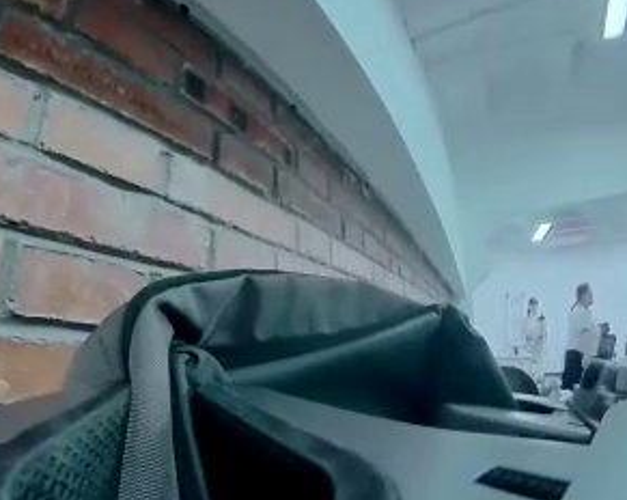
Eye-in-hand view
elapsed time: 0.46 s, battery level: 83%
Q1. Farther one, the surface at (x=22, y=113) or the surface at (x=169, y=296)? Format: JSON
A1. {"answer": "surface at (x=22, y=113)"}

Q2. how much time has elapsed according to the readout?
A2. 0.46 s

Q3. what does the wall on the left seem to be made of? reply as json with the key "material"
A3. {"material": "brick"}

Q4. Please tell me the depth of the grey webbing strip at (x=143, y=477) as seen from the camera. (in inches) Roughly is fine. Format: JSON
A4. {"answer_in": 3}

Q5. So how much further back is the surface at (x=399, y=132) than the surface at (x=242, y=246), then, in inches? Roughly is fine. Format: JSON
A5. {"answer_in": 7}

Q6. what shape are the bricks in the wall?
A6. rectangular blocks

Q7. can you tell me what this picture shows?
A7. a dark bag with a strap sits on a pale surface beside a brick wall, with a couple of people standing further back in a bright room.

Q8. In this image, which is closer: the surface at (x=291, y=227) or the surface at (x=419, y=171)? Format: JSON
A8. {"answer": "surface at (x=291, y=227)"}

